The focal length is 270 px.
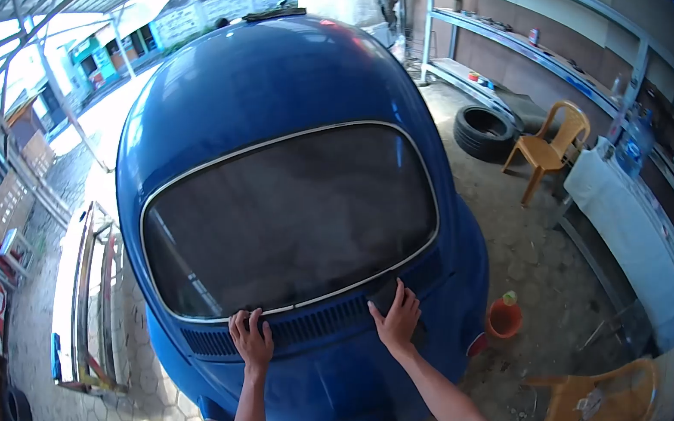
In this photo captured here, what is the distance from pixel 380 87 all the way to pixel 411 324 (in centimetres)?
82.6

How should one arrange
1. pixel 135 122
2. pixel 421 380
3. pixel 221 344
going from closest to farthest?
pixel 421 380 < pixel 221 344 < pixel 135 122

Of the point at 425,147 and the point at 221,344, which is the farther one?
the point at 425,147

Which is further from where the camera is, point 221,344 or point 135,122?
point 135,122

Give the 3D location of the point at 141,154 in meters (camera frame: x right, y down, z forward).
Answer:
(-0.670, -0.196, 0.712)

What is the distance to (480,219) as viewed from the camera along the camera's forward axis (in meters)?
1.75

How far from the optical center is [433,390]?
38.8 centimetres

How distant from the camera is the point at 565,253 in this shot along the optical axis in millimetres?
1421

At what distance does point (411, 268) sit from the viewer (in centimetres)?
63.1

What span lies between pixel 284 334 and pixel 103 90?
8.88 metres

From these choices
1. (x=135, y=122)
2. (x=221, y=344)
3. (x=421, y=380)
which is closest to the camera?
(x=421, y=380)

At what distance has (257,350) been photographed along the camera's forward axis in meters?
0.51

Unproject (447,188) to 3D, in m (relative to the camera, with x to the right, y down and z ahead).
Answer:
(0.349, -0.071, 0.786)

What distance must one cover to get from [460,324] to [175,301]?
3.433 ft

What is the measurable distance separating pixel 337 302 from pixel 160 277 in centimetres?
63.5

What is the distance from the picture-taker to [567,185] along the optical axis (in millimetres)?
1405

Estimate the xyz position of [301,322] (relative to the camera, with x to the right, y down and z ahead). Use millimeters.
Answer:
(-80, 256, 564)

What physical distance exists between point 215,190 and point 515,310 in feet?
5.64

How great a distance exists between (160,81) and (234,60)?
0.49m

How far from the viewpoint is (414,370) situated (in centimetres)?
44.3

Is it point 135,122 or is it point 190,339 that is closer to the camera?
point 190,339

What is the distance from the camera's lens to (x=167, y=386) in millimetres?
1187

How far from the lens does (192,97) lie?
101.6 cm
